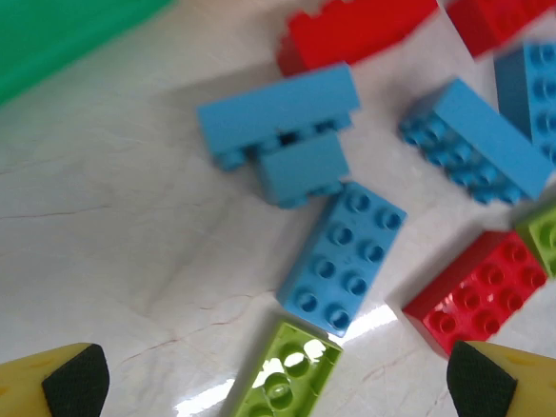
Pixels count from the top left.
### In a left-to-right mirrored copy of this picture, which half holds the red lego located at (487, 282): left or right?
left

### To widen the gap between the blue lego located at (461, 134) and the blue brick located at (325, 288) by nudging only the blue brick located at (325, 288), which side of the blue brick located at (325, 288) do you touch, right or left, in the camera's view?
right

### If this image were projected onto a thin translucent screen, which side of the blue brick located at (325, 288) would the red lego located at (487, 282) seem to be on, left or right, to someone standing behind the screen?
left

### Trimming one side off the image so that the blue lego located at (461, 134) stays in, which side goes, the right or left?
left

